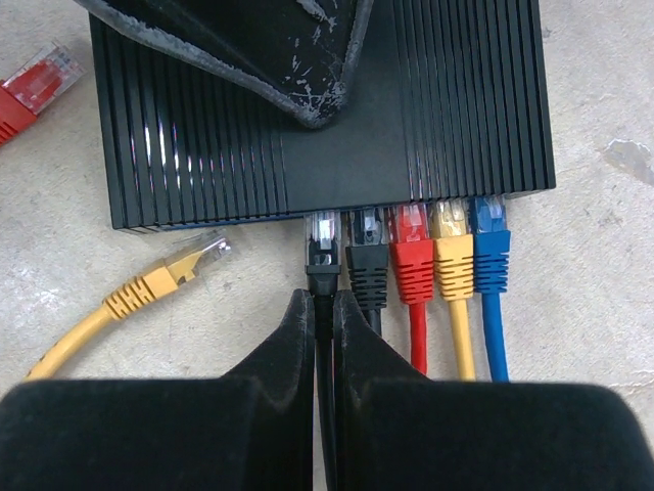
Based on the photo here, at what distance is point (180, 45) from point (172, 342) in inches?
3.97

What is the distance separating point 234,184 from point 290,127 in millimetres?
24

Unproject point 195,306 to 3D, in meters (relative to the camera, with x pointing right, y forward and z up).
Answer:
(-0.046, 0.154, -0.021)

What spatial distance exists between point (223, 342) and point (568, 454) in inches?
5.40

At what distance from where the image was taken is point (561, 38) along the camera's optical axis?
0.579 ft

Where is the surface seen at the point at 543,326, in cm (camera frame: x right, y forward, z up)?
(8.6, 17.5, -3.2)

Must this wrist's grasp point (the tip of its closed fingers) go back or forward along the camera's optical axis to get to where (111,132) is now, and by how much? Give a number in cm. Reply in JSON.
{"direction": "back", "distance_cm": 2.3}

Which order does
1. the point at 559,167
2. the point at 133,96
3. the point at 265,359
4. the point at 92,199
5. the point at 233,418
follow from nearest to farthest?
1. the point at 233,418
2. the point at 265,359
3. the point at 133,96
4. the point at 92,199
5. the point at 559,167

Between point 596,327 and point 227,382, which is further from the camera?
point 596,327

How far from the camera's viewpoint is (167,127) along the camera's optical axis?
0.418ft

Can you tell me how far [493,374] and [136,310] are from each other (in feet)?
0.42

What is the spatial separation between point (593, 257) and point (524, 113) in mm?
74

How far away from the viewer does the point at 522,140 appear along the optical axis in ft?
0.47

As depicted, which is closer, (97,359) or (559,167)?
(97,359)

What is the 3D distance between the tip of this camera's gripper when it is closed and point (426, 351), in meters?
0.04

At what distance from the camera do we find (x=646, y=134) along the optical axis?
182mm

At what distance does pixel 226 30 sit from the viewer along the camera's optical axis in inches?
3.73

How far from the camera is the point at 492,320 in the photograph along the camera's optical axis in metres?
0.16

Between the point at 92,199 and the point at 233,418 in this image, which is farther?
the point at 92,199

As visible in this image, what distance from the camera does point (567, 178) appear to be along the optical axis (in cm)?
17.7

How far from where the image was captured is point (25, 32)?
146mm

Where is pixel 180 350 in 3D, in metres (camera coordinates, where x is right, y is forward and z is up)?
(-0.051, 0.153, -0.036)

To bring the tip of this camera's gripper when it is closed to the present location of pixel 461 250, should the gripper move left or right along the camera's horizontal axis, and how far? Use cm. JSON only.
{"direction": "right", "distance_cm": 4.6}

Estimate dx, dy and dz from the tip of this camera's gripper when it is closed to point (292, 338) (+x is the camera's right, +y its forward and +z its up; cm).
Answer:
(-0.7, -4.9, 0.8)

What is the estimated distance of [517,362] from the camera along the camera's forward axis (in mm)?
173

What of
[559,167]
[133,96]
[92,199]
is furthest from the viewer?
[559,167]

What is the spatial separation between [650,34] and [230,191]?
0.19 metres
